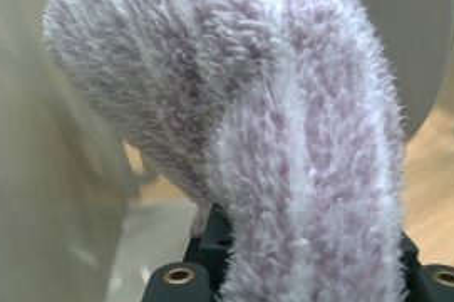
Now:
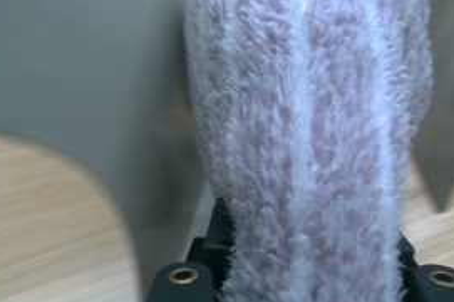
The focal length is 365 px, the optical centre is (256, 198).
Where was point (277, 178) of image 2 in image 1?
moved
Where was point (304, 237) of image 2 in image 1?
moved
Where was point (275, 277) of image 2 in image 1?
moved
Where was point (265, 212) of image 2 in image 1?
moved
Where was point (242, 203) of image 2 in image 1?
moved
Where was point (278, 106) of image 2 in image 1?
moved
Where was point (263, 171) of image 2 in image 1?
moved
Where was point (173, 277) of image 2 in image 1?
on the gripper
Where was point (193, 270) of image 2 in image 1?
on the gripper
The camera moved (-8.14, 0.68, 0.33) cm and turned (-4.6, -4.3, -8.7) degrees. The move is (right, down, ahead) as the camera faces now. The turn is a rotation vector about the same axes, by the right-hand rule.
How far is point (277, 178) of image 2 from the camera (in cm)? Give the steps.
Match in image 1: it moved, so can't triangulate
Depth by eye ≈ 7.1 cm
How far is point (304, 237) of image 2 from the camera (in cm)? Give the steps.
Match in image 1: it moved, so can't triangulate
Depth by eye ≈ 6.7 cm
